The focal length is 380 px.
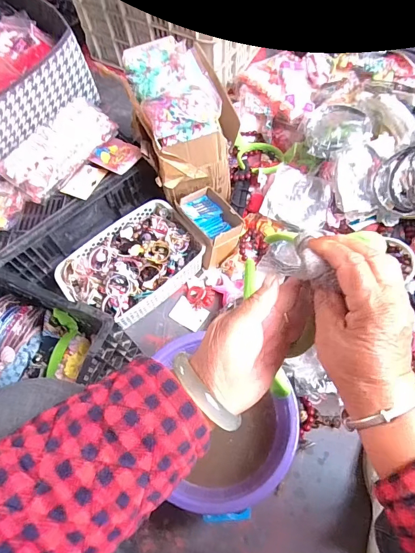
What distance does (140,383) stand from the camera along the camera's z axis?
278 mm

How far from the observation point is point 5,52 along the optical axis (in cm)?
71.5

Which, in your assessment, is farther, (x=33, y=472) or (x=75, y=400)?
(x=75, y=400)

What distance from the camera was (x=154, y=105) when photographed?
2.355ft

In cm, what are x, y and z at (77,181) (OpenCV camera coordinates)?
(-27.1, -19.9, 78.4)

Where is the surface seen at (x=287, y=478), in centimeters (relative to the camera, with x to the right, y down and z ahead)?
(15.0, 37.8, 70.4)

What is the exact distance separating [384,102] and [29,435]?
944 millimetres

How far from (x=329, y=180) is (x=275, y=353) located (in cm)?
71.3

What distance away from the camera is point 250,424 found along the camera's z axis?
2.356 feet

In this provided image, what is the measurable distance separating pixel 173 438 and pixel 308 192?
0.773 m

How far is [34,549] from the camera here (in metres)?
0.228

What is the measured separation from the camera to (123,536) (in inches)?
10.30

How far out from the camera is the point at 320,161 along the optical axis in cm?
96.5

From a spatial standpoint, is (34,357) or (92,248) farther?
(92,248)

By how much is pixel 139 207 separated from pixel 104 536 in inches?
28.63

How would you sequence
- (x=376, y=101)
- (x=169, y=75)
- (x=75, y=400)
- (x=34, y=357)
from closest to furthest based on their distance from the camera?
(x=75, y=400), (x=34, y=357), (x=169, y=75), (x=376, y=101)

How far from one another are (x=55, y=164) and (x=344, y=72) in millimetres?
846

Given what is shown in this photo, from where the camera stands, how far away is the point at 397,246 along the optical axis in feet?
2.886

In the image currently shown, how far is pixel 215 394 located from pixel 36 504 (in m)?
0.133

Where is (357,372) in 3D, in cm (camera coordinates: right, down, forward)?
(10.2, 6.6, 25.7)

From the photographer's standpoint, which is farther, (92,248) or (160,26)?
(160,26)

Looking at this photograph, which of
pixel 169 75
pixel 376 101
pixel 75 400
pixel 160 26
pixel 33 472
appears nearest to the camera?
pixel 33 472

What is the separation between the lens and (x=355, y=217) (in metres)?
0.875
